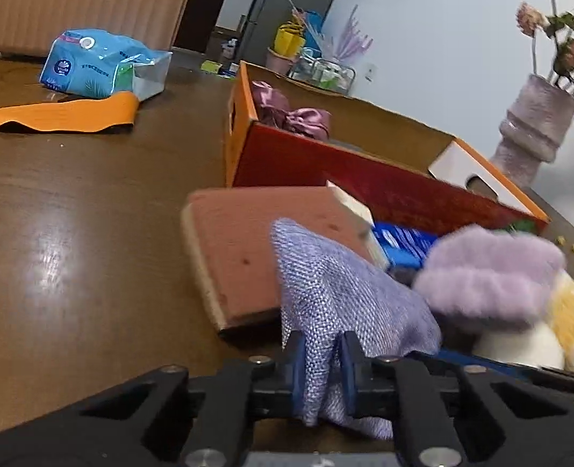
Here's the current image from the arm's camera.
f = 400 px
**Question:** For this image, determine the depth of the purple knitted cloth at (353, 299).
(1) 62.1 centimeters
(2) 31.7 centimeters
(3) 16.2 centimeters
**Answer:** 3

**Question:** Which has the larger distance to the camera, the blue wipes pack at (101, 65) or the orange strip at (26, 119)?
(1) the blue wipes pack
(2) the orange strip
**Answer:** 1

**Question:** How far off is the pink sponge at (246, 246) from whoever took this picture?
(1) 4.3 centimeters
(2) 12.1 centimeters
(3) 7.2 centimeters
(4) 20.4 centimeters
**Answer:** 4

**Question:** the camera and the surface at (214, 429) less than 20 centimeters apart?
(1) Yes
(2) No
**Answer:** 1

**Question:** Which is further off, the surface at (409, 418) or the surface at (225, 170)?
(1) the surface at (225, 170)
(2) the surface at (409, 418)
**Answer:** 1

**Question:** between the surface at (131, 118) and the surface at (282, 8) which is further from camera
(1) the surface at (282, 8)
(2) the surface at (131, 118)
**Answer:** 1

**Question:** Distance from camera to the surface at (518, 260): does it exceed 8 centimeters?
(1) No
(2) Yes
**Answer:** 2

